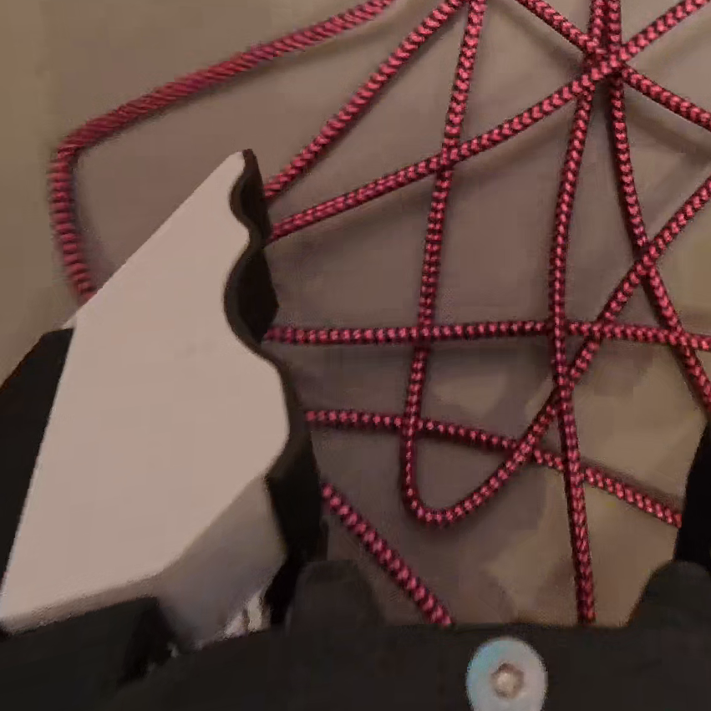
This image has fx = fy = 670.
Depth estimate for pixel (64, 459), please.
Approx. 3.2 in
Is pixel (433, 358) or is pixel (271, 672) the farther one from the camera?
Pixel (433, 358)
In terms of distance to the camera, which is greater: pixel (596, 85) or pixel (215, 591)?
Pixel (596, 85)
What's the range from the camera to pixel (434, 214)?
Approx. 5.9 in
